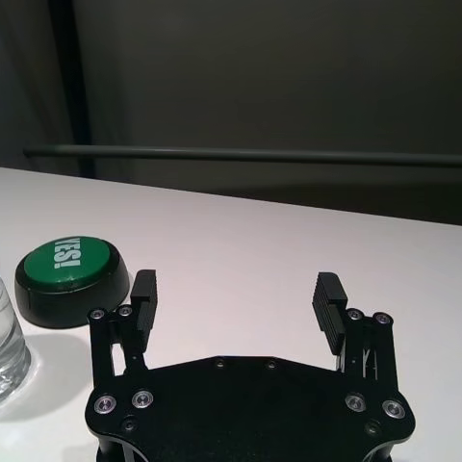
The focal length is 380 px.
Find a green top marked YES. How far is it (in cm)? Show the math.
Position in the image: (72, 275)
Edges: (25, 261), (108, 259)
Span in the image = sqrt((108 - 25)^2 + (261 - 259)^2) = 83 px
Physical span: about 6.6 cm
Distance = focal length * physical span / span in the image = 380 * 6.6 / 83 = 30.2 cm
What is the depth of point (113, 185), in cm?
51.3
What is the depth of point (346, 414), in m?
0.10
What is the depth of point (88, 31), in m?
0.82
